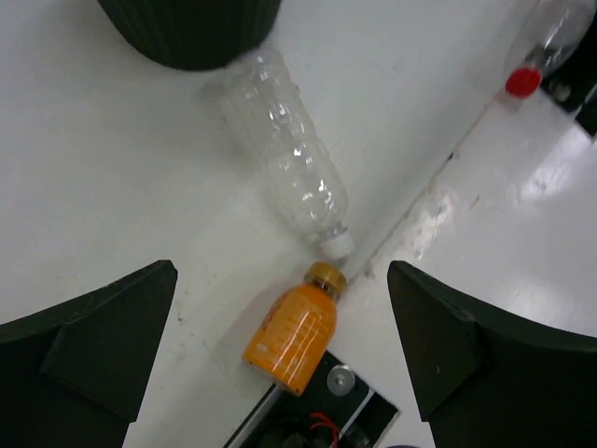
Q: Give three numbers, x, y, z, in m: the position of the orange bottle relative to the camera, with axes x right, y down, z forward.
A: (-0.012, 0.099, 0.304)
